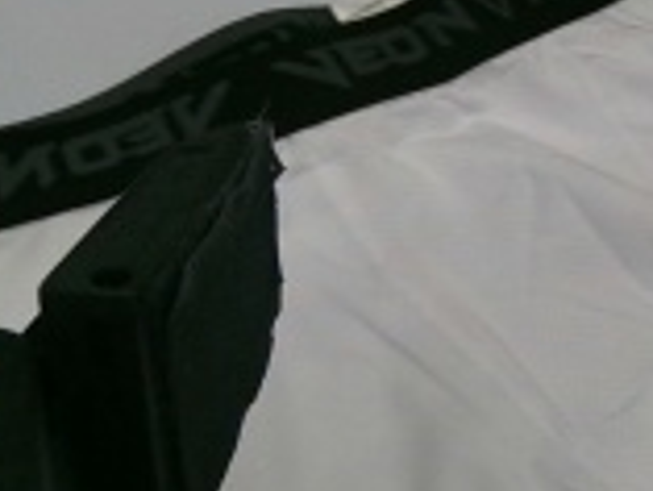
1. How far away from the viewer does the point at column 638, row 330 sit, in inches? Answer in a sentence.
From where the picture was taken, the point at column 638, row 330 is about 10.2 in away.
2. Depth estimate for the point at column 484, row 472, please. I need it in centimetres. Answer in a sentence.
The point at column 484, row 472 sits 23.3 cm from the camera.
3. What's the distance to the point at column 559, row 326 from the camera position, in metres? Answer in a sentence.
The range from the camera to the point at column 559, row 326 is 0.258 m.
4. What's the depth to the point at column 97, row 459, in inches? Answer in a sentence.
The range from the camera to the point at column 97, row 459 is 3.1 in.
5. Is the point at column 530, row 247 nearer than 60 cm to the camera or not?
Yes
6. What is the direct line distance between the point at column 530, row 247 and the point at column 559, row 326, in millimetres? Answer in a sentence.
The segment joining the point at column 530, row 247 and the point at column 559, row 326 has a length of 28 mm.
